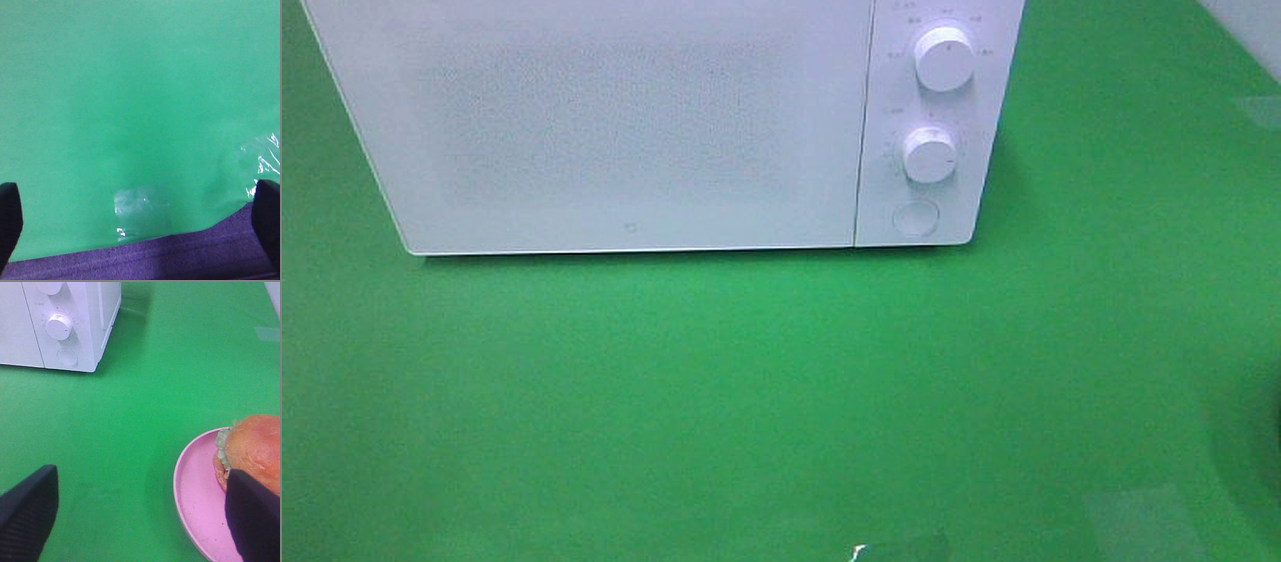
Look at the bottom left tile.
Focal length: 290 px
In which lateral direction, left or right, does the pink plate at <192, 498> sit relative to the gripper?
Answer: Hmm, right.
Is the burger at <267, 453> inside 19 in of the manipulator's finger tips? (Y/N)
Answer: Y.
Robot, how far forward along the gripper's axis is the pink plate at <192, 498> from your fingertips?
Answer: 7.9 in in the pointing direction.
